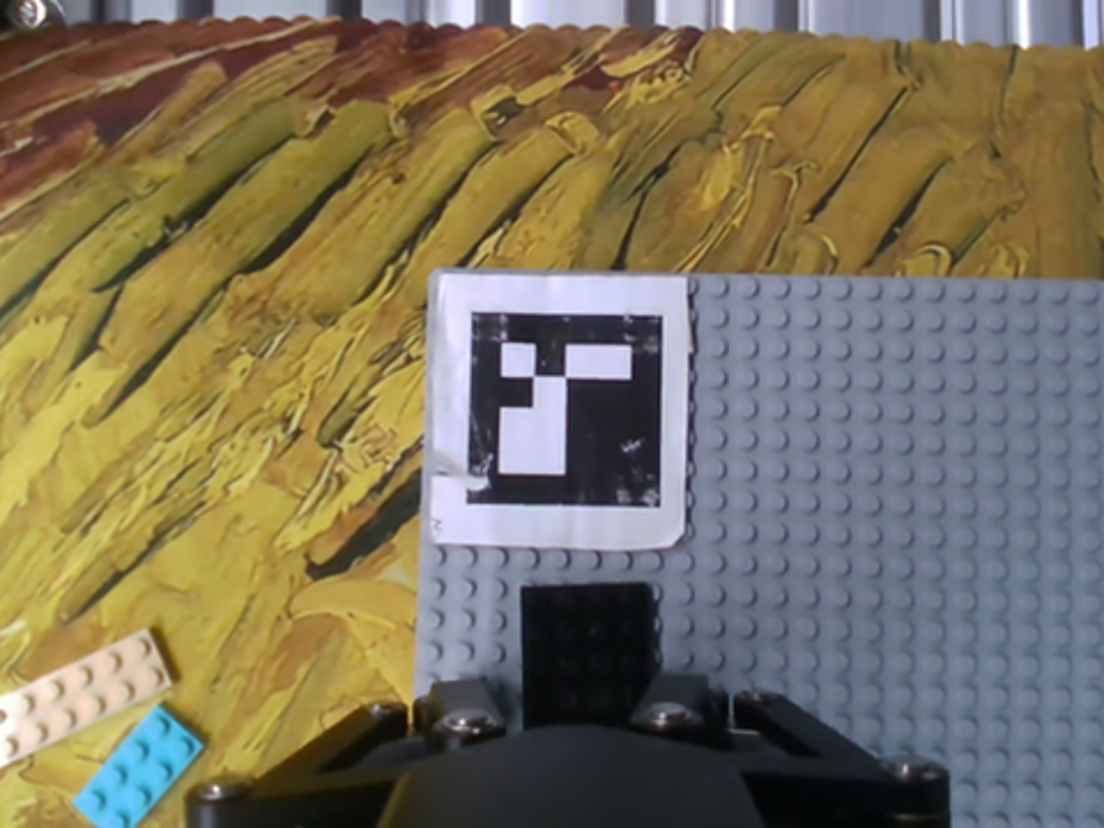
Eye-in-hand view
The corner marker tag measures 0.067 meters across.
